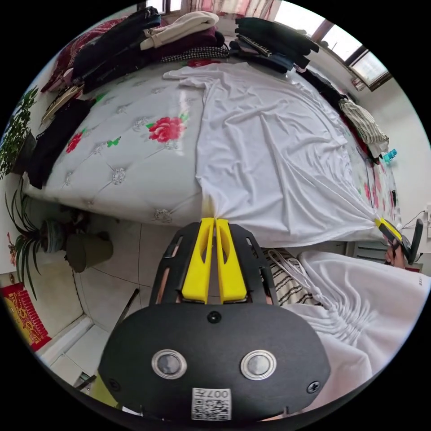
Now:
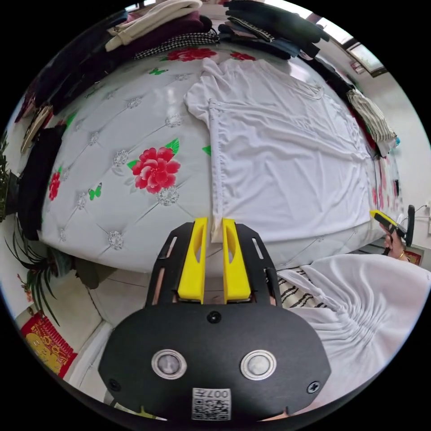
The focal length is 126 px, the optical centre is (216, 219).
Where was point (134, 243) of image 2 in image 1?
[134, 178]
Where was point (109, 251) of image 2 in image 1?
[109, 187]
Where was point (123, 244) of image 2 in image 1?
[124, 179]
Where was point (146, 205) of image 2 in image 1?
[154, 149]
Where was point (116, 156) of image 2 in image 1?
[138, 120]
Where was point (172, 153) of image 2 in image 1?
[181, 120]
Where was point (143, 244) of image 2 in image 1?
[142, 179]
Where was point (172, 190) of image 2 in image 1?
[177, 141]
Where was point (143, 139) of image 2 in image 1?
[162, 112]
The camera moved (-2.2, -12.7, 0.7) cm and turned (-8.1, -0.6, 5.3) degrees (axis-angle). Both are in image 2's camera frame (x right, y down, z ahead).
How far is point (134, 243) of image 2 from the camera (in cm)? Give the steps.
In image 1: (134, 178)
Lens distortion: too large to triangulate
Depth by eye ≈ 17.7 cm
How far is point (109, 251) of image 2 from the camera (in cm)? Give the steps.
In image 1: (109, 187)
Lens distortion: too large to triangulate
Depth by eye ≈ 17.3 cm
